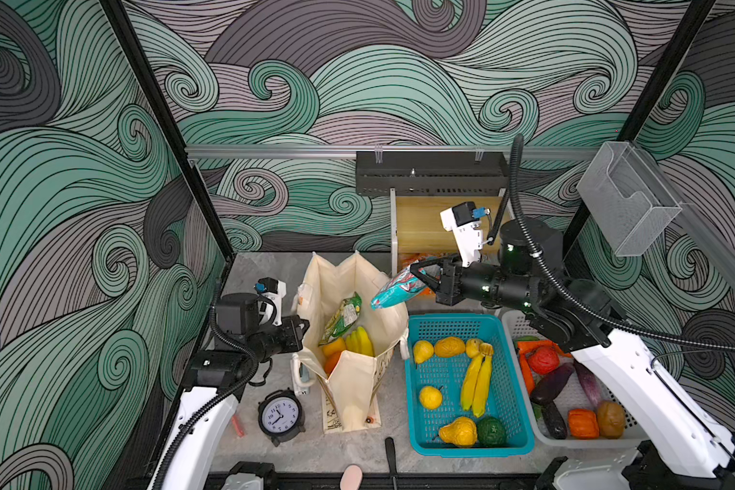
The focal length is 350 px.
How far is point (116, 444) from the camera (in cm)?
75.3
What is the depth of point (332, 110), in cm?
90.5
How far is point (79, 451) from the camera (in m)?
0.66
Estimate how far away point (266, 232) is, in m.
1.20
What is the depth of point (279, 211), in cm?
114.9
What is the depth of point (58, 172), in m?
0.62
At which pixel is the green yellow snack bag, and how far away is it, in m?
(346, 314), 0.944 m
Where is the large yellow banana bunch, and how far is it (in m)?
(359, 341), 0.925 m
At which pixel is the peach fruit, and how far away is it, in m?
(338, 345), 0.932 m
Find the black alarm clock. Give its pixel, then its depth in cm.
(281, 415), 84.5 cm
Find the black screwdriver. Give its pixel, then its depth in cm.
(388, 443), 82.2 cm
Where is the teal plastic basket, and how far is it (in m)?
(465, 396), 0.861 m
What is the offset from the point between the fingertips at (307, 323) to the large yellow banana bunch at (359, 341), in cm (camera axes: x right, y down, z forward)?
10.3, 6.6, 16.9
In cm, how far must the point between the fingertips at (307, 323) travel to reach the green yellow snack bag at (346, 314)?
20.0
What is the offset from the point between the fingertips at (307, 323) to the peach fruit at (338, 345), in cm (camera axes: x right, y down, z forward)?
4.7, 7.9, 17.6
